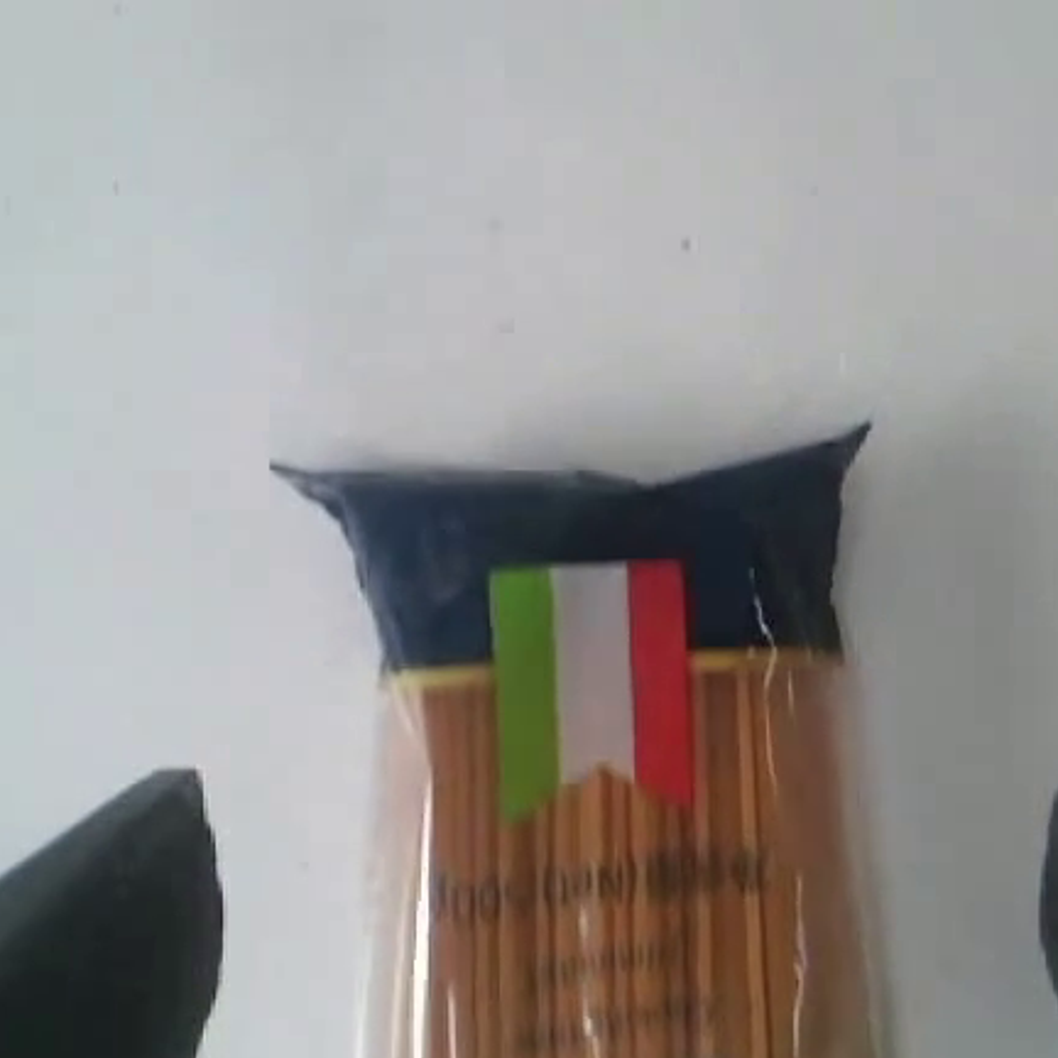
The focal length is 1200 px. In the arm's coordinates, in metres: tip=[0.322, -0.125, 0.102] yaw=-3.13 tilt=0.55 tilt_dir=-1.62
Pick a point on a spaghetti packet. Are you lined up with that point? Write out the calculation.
Spaghetti packet: pixel (613, 985)
Where the gripper would land: (616, 821)
Gap right in the picture ≈ 0.000 m
Gap up in the picture ≈ -0.023 m
Picture right, in the arm's axes = (cos(yaw), sin(yaw)) = (cos(-3.13), sin(-3.13)) = (-1.000, -0.012)
Picture up, in the arm's axes = (-sin(yaw), cos(yaw)) = (0.012, -1.000)
Move = gap right × picture right + gap up × picture up = 0.000 × (-1.000, -0.012) + (-0.023) × (0.012, -1.000) = (0.000, 0.023) m
Goal = tip + move = (0.322, -0.125) + (0.000, 0.023) = (0.322, -0.102) m
Distance to move = √(0.000² + 0.023²) = 0.023 m
Lined up (within 0.02 m)? 0.023 ≥ 0.02, so no
